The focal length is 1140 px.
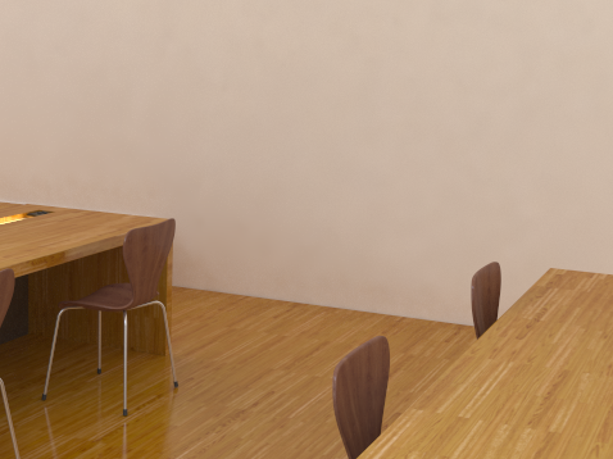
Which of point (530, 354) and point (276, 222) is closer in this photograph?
point (530, 354)

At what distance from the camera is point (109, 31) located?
631cm

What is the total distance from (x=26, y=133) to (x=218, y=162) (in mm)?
1250

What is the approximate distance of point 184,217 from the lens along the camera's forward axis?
6.30m

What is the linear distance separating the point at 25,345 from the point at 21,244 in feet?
3.18

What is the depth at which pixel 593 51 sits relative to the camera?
541cm

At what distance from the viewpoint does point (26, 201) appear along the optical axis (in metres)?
6.67

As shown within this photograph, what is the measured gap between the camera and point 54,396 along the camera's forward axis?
4.33 m

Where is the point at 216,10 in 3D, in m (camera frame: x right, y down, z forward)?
(-0.48, -1.15, 6.06)

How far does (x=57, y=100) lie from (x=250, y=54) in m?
1.24

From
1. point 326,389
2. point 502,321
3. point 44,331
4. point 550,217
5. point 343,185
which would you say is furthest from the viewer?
point 343,185

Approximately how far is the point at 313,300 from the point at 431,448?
384 centimetres

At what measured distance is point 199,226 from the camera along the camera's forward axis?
6.27 meters

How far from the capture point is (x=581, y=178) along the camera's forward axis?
18.1ft

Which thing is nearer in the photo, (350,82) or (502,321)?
(502,321)

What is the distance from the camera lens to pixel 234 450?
3.86m

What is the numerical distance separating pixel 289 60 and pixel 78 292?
67.7 inches

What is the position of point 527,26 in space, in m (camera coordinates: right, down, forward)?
(1.03, -0.95, 5.50)

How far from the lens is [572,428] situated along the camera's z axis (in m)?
2.42

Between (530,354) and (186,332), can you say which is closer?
(530,354)

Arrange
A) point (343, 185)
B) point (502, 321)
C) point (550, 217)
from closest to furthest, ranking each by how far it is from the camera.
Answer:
point (502, 321) < point (550, 217) < point (343, 185)

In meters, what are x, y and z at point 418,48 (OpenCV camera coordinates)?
(0.54, -0.89, 5.70)

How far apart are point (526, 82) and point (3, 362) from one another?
2.76m
